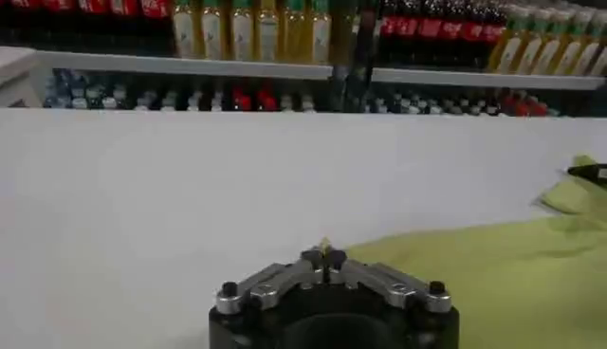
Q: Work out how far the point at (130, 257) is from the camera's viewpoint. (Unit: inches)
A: 8.2 inches.
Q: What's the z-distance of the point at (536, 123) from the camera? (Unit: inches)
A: 19.6 inches.
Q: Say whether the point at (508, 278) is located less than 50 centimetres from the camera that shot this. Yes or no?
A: Yes.
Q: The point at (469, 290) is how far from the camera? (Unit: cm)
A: 21.6 centimetres.
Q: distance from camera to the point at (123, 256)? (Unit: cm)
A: 21.0 centimetres.
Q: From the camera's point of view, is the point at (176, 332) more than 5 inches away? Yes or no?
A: Yes.
